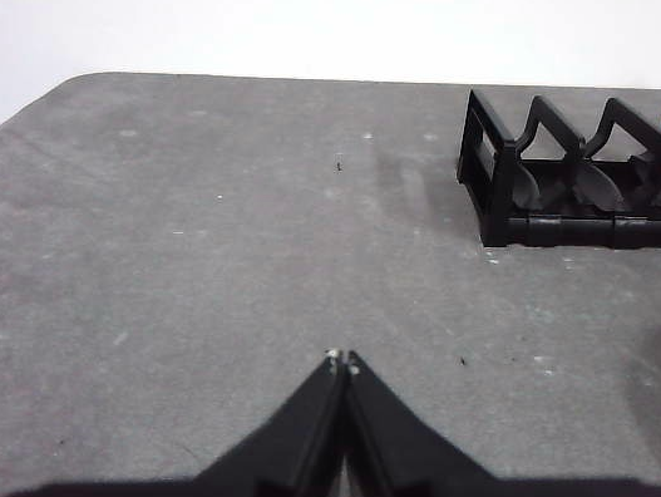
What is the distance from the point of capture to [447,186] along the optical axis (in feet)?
1.58

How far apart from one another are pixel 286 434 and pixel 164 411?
0.659 ft

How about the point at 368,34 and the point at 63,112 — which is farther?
the point at 368,34

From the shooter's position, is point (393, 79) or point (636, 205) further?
point (393, 79)

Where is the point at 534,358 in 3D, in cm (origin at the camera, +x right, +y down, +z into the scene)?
(11.1, 6.0, 30.7)

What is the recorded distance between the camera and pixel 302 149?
1.778 feet

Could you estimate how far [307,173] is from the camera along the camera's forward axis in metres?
0.50

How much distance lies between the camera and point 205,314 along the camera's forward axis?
0.33 meters

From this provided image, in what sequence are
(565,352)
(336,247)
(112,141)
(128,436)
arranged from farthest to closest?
1. (112,141)
2. (336,247)
3. (565,352)
4. (128,436)

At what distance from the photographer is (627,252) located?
39.9cm

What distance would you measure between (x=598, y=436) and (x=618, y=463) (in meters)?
0.02

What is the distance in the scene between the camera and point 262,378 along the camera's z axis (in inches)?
11.46

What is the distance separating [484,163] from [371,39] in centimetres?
35.4

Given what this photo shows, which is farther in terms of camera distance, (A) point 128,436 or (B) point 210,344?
(B) point 210,344

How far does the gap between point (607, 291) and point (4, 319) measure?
0.36 metres

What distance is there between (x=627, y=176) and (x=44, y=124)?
54.7cm

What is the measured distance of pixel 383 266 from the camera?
1.243 ft

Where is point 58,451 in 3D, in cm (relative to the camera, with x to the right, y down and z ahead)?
(-11.9, 8.9, 25.3)

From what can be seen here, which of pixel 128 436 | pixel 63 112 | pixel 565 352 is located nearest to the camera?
pixel 128 436

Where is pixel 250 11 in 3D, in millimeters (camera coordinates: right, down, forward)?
(-98, -289, 704)

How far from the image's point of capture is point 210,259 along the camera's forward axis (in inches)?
15.05

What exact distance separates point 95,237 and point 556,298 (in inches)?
12.25

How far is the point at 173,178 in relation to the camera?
0.48 m
